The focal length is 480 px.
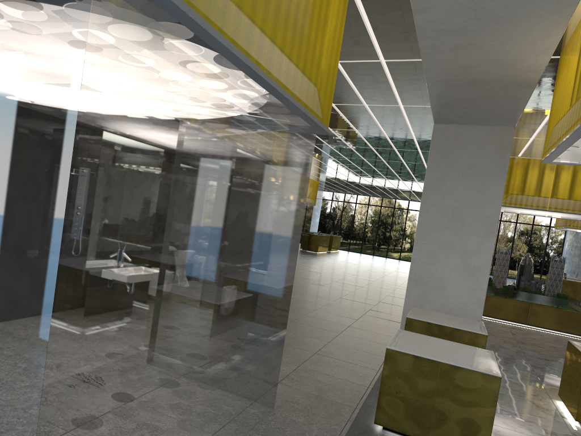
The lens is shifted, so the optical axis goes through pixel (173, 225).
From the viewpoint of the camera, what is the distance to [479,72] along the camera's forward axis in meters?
7.69

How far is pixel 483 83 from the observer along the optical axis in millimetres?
8147

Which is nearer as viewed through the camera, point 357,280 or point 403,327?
point 403,327

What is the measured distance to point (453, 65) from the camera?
7.53 m

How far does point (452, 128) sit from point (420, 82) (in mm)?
1864

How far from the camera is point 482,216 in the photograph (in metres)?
11.0

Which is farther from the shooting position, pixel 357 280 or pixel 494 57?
pixel 357 280

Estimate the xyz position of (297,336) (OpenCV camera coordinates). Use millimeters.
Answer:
(2812, 2533, 11000)

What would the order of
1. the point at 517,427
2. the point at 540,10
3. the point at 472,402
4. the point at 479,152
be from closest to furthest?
the point at 540,10
the point at 472,402
the point at 517,427
the point at 479,152

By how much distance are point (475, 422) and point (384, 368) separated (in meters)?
1.13

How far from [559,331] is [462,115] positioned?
11583 millimetres

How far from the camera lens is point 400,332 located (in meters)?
7.43

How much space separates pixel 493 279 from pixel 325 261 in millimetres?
13428

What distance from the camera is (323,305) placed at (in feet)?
51.4

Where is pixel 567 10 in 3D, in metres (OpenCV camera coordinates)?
(4.37, -2.37, 5.34)

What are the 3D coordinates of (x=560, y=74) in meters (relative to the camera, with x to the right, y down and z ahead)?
(5.95, -2.31, 7.42)

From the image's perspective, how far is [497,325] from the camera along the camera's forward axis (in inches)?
659

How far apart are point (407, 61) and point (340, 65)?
1.34 meters

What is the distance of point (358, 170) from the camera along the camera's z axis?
27.8 meters

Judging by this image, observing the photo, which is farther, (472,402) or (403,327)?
(403,327)

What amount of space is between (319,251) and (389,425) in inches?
1455

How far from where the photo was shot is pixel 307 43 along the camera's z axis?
17.4 feet

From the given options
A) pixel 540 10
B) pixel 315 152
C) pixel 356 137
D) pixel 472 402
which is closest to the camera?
pixel 540 10
